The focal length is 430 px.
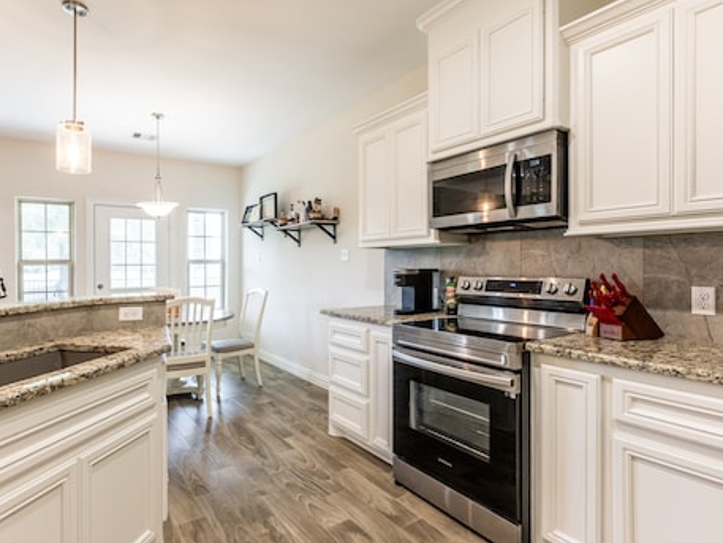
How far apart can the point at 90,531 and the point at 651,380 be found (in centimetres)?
196

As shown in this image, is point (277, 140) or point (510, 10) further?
point (277, 140)

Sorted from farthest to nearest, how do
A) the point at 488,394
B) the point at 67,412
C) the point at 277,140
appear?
the point at 277,140 → the point at 488,394 → the point at 67,412

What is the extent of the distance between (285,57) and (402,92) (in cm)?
94

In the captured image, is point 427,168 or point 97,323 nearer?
point 97,323

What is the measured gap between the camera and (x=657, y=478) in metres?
1.57

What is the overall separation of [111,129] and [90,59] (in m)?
1.57

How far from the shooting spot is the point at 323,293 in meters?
4.28

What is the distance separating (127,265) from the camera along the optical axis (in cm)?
510

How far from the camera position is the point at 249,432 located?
10.1 ft

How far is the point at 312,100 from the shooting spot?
3.78 metres

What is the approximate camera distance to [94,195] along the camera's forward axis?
4.84m

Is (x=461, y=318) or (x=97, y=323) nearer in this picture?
(x=97, y=323)

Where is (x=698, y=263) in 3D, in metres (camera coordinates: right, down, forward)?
(1.39, -0.03, 1.97)

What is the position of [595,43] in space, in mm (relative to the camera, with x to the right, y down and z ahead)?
(983, -970, 2000)

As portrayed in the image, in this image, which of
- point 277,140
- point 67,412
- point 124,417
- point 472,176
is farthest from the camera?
point 277,140

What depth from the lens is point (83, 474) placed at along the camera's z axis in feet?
4.24

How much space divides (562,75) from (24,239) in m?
5.29

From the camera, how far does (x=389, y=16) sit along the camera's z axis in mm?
2593

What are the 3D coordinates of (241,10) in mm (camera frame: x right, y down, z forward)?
(-690, -1469, 2415)

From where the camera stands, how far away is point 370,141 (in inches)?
125

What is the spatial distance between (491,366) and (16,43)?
11.2 feet

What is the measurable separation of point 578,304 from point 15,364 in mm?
2487
